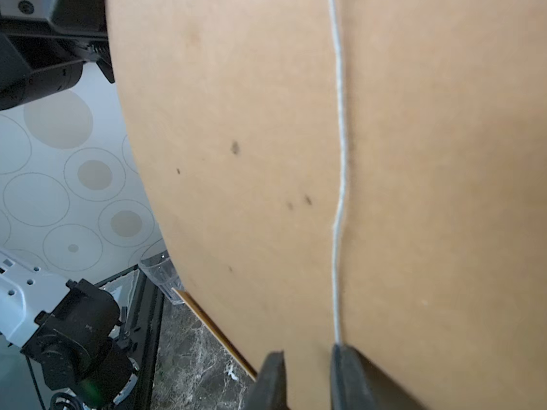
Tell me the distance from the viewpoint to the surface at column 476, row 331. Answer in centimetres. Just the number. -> 6.0
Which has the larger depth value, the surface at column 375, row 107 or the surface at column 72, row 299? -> surface at column 72, row 299
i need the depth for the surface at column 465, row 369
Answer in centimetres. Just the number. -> 6.5
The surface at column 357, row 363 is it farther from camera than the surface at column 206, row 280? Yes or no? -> No
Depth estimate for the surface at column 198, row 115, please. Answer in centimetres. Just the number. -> 10.8
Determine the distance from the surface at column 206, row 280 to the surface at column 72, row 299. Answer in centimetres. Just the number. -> 32.3
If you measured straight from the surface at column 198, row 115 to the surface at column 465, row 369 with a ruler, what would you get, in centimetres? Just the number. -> 9.7
